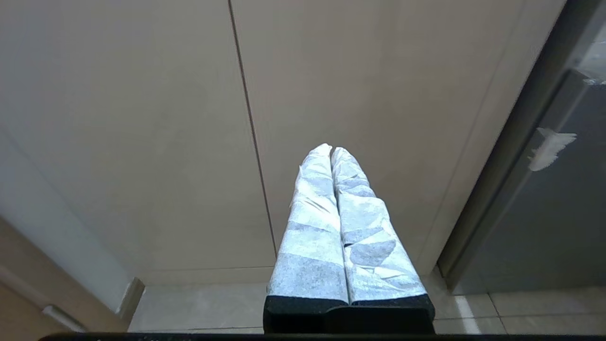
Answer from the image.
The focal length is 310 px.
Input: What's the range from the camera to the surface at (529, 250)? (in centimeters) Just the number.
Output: 86.6
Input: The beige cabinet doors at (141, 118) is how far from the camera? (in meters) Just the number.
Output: 0.609
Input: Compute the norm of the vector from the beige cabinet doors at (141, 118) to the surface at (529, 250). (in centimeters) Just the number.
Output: 105.0
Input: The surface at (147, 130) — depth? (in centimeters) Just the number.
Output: 62.8
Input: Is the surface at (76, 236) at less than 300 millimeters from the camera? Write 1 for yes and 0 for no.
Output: 0
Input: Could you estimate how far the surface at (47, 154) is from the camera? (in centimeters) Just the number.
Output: 65.6
